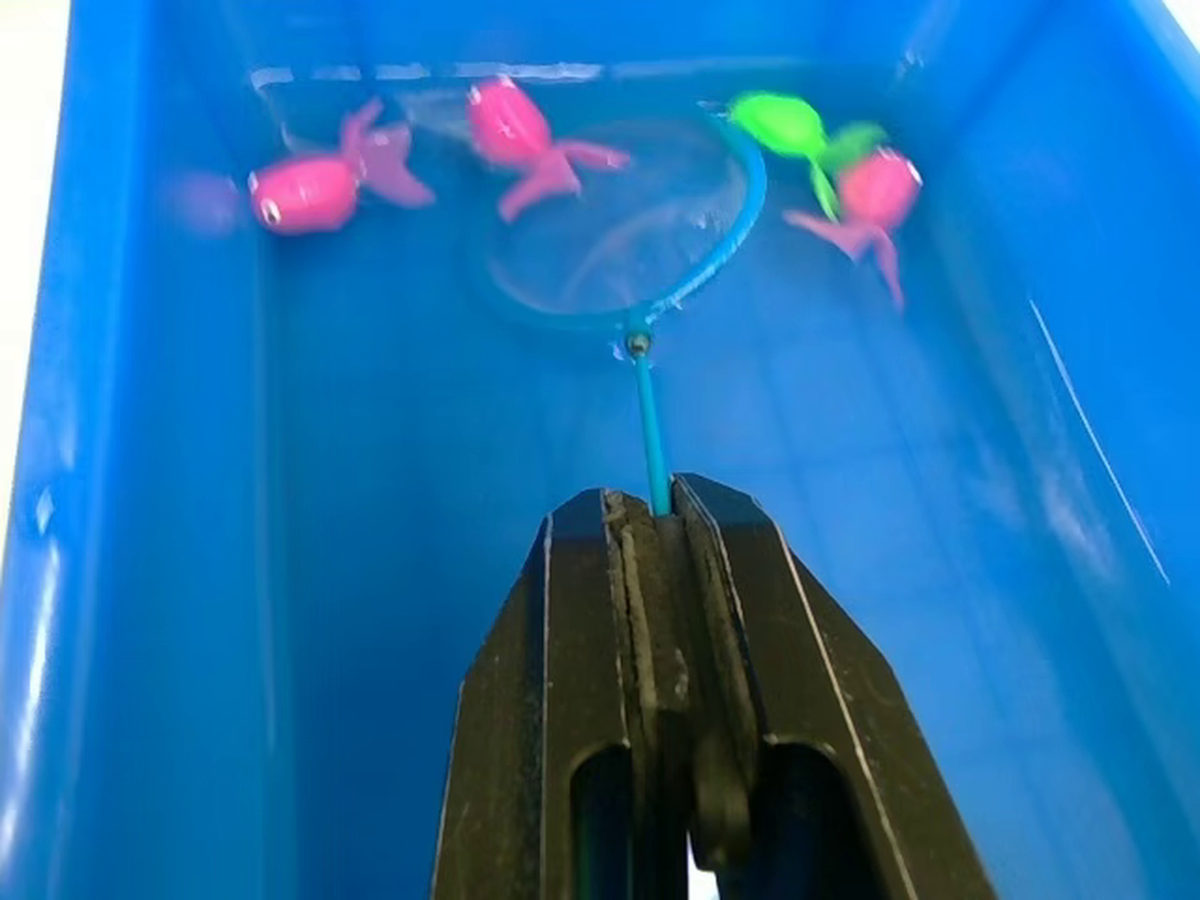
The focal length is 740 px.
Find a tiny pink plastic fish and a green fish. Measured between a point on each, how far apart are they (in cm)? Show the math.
Tiny pink plastic fish: at (882, 186), depth ≈ 18.4 cm
Green fish: at (777, 120), depth ≈ 18.3 cm
Difference in the image plane ≈ 3.1 cm
Depth difference = 18.4 − 18.3 = 0.1 cm
Total distance = √(difference in the image plane² + depth difference²) = √(3.1² + 0.1²) = 3.1 cm
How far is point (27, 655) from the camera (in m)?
0.074
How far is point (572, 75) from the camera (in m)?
0.182
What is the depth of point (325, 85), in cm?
17.7
